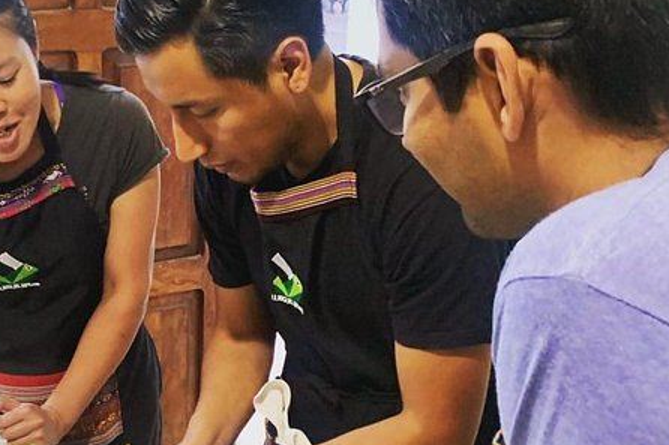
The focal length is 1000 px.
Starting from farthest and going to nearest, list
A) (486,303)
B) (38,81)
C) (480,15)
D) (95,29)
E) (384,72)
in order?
(95,29) → (38,81) → (486,303) → (384,72) → (480,15)

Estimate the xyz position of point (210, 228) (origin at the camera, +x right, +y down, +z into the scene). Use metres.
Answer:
(-0.17, 0.01, 1.33)

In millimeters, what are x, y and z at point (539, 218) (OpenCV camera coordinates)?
(146, -3, 730)

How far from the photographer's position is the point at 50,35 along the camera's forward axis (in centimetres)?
213

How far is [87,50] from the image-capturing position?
2186mm

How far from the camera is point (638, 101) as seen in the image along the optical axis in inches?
24.9

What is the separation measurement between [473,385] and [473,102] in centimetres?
47

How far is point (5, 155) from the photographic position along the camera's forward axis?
4.58 ft

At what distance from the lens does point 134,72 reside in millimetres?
2278

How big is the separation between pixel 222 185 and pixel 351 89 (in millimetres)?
247

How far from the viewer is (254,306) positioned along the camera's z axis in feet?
4.51

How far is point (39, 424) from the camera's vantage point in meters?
1.31

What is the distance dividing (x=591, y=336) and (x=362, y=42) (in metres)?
3.12

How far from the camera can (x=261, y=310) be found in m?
1.38

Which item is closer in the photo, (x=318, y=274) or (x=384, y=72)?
(x=384, y=72)

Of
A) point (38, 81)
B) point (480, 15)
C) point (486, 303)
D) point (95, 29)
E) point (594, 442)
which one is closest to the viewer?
point (594, 442)

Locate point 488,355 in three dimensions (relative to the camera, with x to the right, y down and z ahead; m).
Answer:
(0.16, 0.14, 1.08)

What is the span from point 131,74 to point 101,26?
14 centimetres

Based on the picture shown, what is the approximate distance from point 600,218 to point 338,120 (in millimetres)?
591

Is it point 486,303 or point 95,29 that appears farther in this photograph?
point 95,29

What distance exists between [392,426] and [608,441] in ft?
1.87

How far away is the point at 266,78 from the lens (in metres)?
1.07

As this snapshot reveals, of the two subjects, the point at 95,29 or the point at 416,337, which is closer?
the point at 416,337
